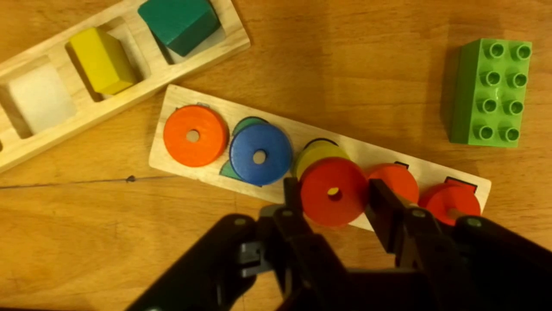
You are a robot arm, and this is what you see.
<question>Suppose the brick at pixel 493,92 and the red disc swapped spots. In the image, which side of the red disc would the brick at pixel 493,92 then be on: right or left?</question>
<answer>left</answer>
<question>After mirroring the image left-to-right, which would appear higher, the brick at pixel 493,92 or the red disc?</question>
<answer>the brick</answer>
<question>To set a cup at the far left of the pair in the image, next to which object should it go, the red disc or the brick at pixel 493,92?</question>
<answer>the red disc</answer>
